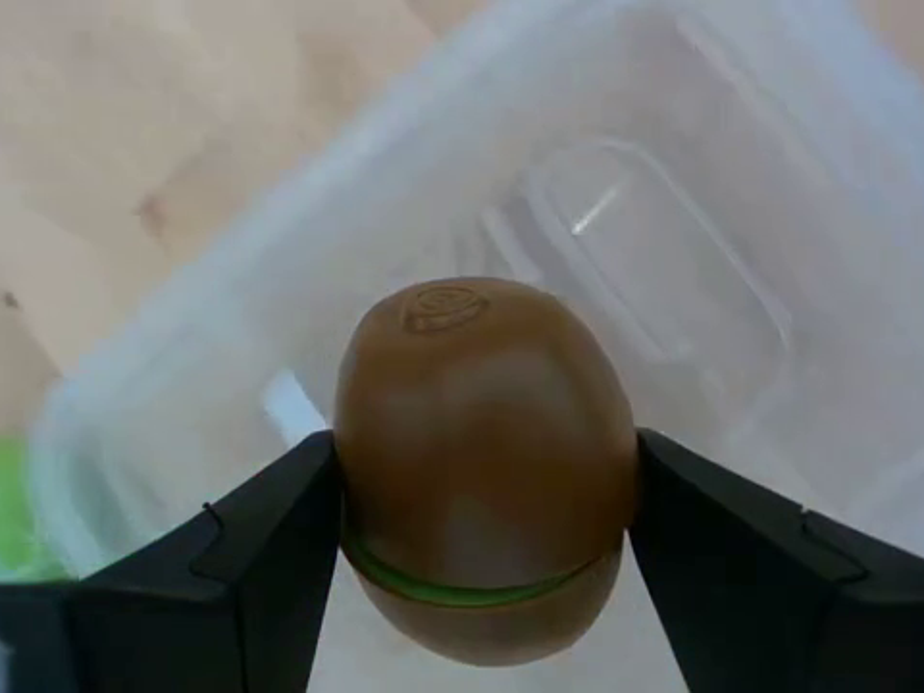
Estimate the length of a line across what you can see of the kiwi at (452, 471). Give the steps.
Physical size ≈ 4.3 cm
Edge pixels: (341, 471), (638, 471)
Size in the image = 638 − 341 = 297 px
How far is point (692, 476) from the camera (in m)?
0.084
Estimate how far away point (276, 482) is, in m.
0.083
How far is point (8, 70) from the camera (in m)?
0.176
